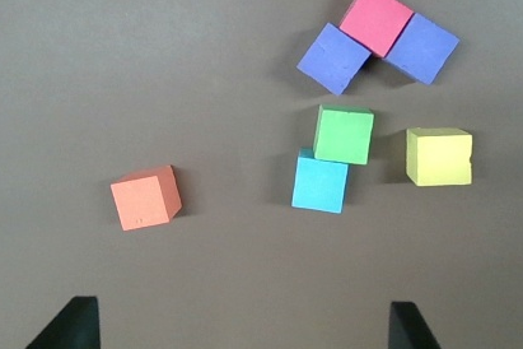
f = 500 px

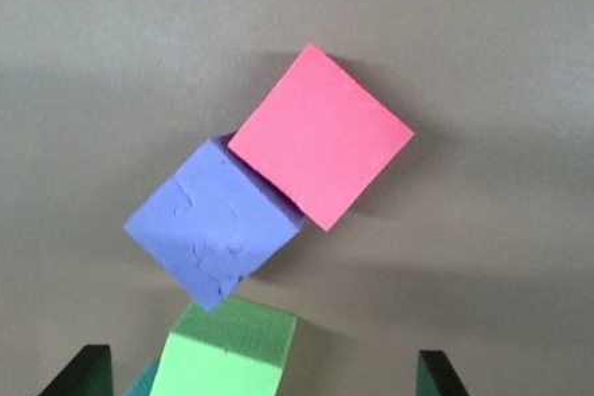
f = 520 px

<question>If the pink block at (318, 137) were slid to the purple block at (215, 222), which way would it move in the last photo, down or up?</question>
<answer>down</answer>
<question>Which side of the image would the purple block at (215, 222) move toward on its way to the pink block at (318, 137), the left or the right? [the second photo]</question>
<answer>right</answer>
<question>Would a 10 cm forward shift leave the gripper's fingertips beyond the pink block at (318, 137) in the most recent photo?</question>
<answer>Yes</answer>
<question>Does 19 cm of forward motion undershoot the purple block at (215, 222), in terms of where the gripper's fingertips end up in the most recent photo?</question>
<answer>No</answer>
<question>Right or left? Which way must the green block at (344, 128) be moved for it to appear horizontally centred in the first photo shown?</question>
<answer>left</answer>
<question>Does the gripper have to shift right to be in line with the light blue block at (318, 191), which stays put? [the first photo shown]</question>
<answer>Yes</answer>
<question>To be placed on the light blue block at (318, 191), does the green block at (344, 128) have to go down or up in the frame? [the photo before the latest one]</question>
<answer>down</answer>
